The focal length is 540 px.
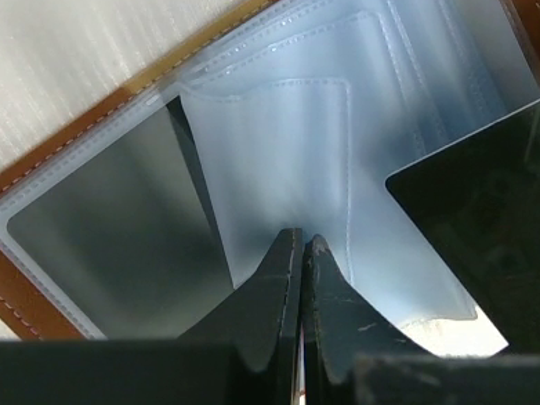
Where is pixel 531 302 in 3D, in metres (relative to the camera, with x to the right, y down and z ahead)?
(0.062, 0.024, 0.125)

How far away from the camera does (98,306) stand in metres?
0.138

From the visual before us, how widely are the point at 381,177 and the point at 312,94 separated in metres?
0.028

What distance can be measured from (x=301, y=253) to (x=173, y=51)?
0.196ft

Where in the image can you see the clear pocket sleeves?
[263, 144]

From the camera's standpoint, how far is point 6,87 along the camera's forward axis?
5.05 inches

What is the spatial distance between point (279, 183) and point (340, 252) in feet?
0.083

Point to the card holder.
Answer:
(332, 109)

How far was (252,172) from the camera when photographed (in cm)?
13.6

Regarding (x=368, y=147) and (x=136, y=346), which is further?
(x=368, y=147)

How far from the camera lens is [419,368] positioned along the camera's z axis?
0.107 ft

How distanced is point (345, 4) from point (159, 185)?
0.064m

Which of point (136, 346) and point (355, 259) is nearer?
point (136, 346)

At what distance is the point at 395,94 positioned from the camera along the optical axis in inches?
5.21

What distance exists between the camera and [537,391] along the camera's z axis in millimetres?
31

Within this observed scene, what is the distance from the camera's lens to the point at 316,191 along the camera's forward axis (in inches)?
5.45

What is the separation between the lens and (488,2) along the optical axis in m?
0.133

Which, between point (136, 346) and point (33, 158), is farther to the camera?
point (33, 158)

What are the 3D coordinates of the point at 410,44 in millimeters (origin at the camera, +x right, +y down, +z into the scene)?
(35, -39, 130)
